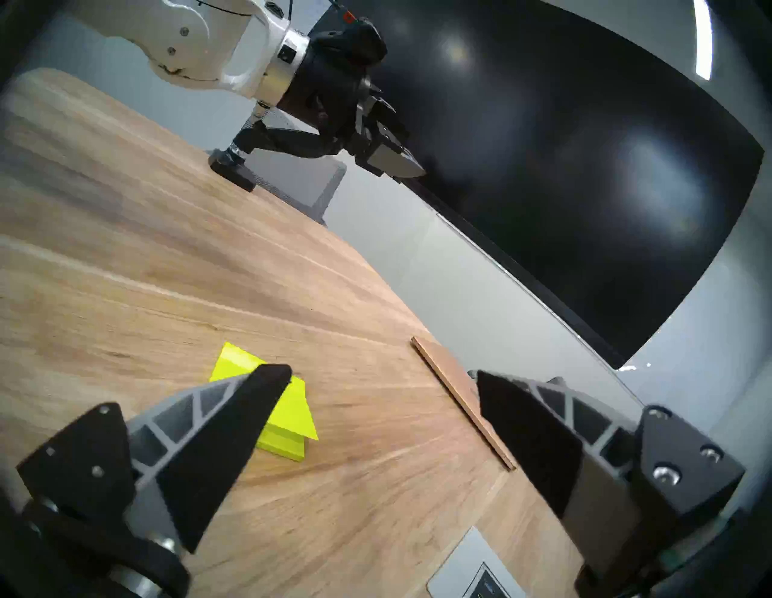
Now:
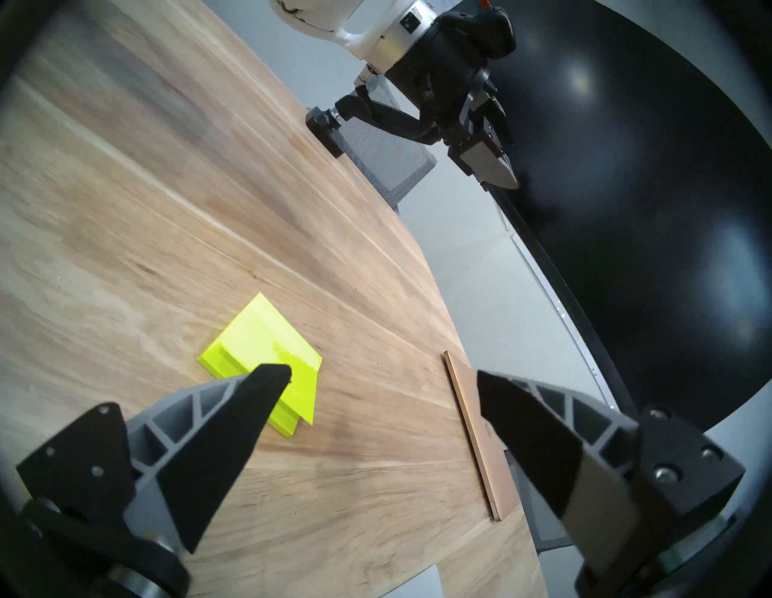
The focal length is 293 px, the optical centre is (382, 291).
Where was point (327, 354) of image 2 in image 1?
[308, 376]
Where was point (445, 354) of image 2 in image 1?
[413, 339]
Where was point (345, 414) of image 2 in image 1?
[344, 423]
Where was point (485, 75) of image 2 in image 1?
[367, 82]
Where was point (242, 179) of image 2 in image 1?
[170, 241]
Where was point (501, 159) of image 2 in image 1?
[403, 154]
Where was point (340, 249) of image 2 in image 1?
[285, 277]
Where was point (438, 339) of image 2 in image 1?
[402, 329]
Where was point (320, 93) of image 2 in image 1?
[213, 132]
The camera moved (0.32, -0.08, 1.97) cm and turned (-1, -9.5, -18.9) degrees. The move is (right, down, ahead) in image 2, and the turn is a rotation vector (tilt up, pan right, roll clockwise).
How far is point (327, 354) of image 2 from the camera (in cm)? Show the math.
In image 1: (308, 376)
Lens distortion: small
Without the rotation = (308, 376) rotated by (1, 9.5, 18.9) degrees = (336, 348)
Parallax in x = 336 - 327 = 9 px, too small to triangulate
Depth by eye ≈ 26.8 cm
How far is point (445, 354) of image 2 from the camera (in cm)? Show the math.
In image 1: (413, 339)
Lens distortion: small
Without the rotation = (413, 339) rotated by (1, 9.5, 18.9) degrees = (445, 351)
Parallax in y = 351 - 354 = -3 px, too small to triangulate
Depth by eye ≈ 57.3 cm
